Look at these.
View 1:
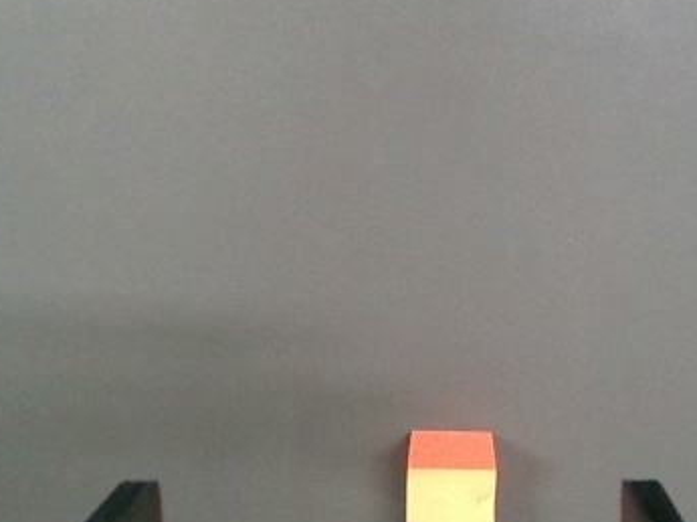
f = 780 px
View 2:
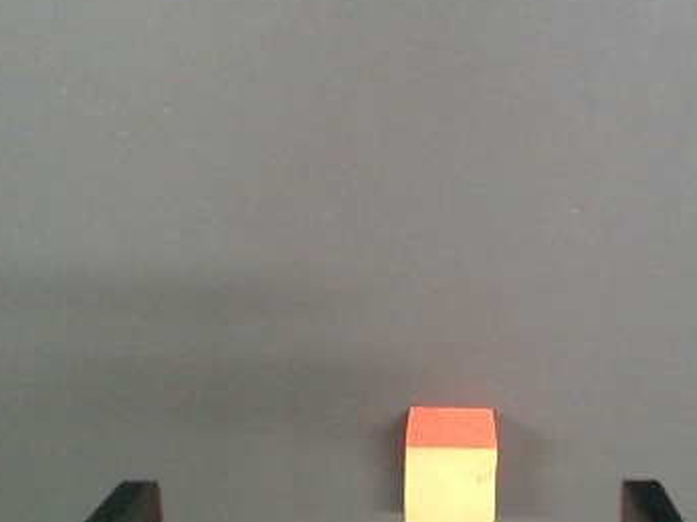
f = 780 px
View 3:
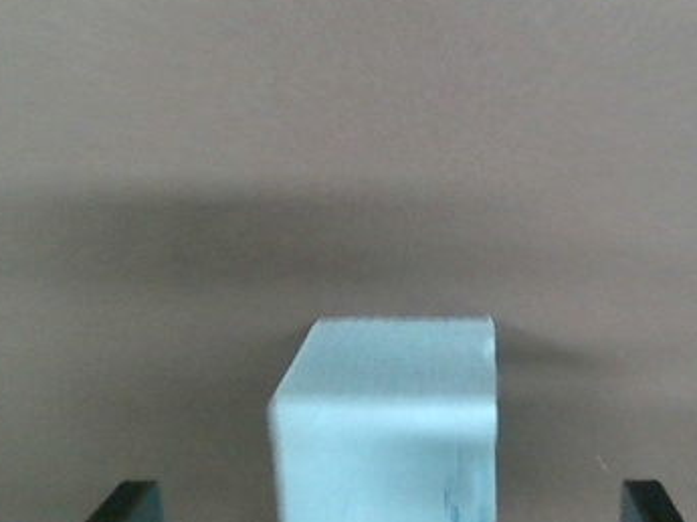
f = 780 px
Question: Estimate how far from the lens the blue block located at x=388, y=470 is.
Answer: 6.2 in.

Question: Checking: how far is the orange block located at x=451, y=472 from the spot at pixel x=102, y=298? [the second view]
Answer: 10.8 in.

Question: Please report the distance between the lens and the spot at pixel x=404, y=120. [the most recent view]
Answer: 8.7 in.

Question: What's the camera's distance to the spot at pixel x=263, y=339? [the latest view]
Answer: 9.7 in.

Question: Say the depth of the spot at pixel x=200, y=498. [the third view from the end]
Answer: 24.3 in.

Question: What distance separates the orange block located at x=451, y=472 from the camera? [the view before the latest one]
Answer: 20.3 in.

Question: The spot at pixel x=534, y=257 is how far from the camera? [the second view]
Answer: 20.9 in.

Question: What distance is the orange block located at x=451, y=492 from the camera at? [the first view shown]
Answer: 20.9 in.

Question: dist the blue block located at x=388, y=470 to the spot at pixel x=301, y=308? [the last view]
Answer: 3.6 in.

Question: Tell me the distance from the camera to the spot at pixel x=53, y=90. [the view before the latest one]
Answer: 21.4 in.

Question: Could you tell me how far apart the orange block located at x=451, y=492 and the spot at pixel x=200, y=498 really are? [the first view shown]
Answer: 8.0 in.

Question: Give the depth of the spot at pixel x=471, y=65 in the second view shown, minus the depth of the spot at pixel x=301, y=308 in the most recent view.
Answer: 10.4 in.

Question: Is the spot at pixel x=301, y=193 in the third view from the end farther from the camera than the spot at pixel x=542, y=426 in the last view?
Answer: Yes.

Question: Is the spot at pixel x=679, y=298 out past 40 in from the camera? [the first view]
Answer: No.

